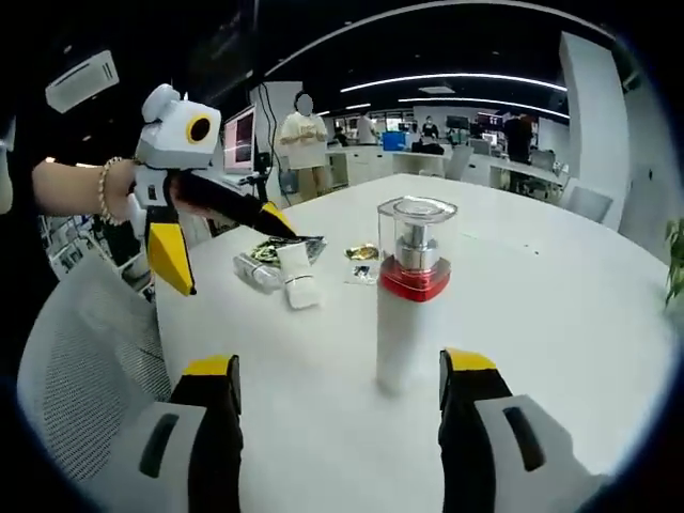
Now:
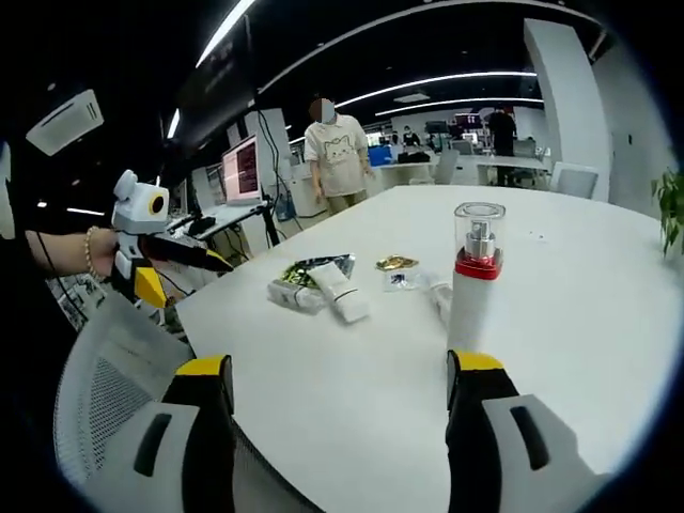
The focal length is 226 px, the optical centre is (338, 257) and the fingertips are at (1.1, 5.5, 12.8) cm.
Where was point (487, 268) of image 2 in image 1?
[417, 286]
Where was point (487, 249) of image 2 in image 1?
[424, 260]
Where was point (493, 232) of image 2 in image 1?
[435, 239]
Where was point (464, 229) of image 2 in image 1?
[394, 229]
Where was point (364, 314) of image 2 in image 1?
[313, 303]
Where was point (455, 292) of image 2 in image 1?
[380, 304]
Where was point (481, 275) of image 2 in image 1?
[407, 293]
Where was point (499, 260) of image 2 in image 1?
[443, 273]
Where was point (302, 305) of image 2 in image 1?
[259, 282]
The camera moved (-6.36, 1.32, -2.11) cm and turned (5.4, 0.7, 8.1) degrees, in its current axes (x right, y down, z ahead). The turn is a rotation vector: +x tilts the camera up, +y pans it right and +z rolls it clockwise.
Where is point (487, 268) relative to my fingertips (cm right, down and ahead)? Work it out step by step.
Same point in image 1: (417, 286)
Lens distortion: too large to triangulate
Estimated depth ≈ 13.8 cm
Right of the camera ≈ 10.8 cm
Down from the camera ≈ 0.9 cm
Offset = (right, down, depth) - fingertips = (10.8, 0.9, 13.8) - (1.1, 5.5, 12.8) = (9.7, -4.6, 1.0) cm
Is that point where the fingertips would close? no
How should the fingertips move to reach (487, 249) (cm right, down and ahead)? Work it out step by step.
Same point in image 1: (424, 260)
Lens distortion: too large to triangulate
Estimated depth ≈ 13.8 cm
Right of the camera ≈ 10.8 cm
Down from the camera ≈ -0.5 cm
Offset = (right, down, depth) - fingertips = (10.8, -0.5, 13.8) - (1.1, 5.5, 12.8) = (9.7, -6.0, 1.0) cm
Is that point where the fingertips would close? no
